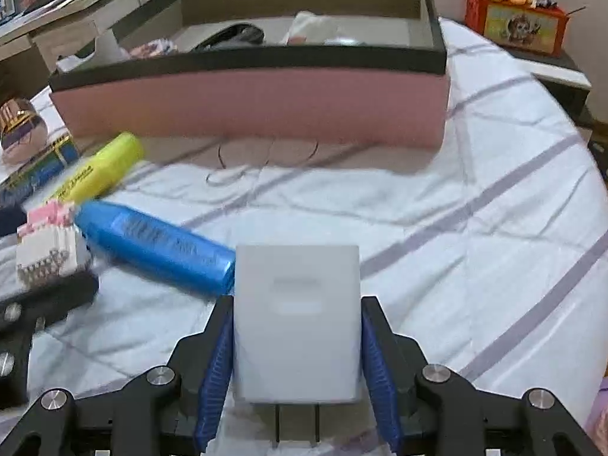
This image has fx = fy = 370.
Suppose two grippers wait at opposite side edges of the image. Which one, left or right, has the longer reach to the striped white cloth seen at 485,240? left
If the frame stays fixed, which way must the picture move to put the striped white cloth seen at 485,240 in the centre, right or left? left
